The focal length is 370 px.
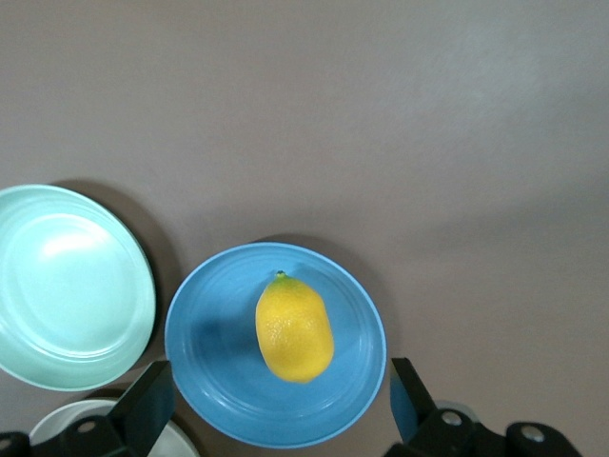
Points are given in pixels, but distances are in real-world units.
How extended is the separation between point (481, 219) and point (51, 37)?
0.397 m

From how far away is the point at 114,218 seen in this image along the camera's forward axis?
304mm

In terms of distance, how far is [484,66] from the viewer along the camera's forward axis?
11.27 inches

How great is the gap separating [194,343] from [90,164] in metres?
0.187

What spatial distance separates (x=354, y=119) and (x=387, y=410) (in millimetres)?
269

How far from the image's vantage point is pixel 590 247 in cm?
30.3

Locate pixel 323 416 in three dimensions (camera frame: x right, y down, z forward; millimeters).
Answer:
(15, 171, 337)

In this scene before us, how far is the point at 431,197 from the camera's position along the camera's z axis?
0.308 m

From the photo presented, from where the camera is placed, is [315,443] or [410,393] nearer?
[410,393]

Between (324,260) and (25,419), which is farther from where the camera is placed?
(25,419)

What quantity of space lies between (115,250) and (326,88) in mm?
234

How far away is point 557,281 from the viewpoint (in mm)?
311

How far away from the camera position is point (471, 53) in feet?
0.937

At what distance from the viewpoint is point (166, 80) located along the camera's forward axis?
31.1 centimetres

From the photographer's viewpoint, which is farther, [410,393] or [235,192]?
[235,192]

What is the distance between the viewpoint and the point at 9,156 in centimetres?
33.4

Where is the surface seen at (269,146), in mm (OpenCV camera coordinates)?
(-32, -71, 313)
